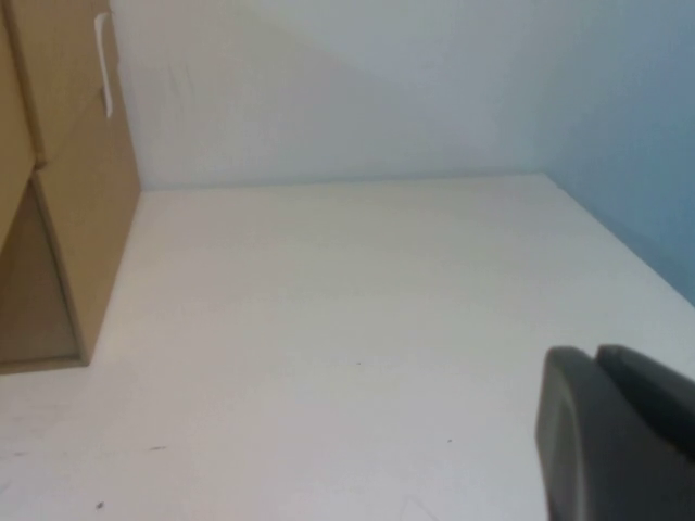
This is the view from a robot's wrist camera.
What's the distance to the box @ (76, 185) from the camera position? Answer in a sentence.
The depth is 48.3 centimeters.
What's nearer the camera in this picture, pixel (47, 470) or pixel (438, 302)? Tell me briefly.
Pixel (47, 470), I think.
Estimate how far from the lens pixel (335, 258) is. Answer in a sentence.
I'd estimate 59.8 centimeters.
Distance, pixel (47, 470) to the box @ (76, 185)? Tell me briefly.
Roughly 21.1 centimeters in a straight line.
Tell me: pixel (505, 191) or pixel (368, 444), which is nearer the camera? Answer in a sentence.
Pixel (368, 444) is in front.
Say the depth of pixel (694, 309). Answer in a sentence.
I'd estimate 50.1 centimeters.
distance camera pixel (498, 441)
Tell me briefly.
37.8 centimeters, roughly.
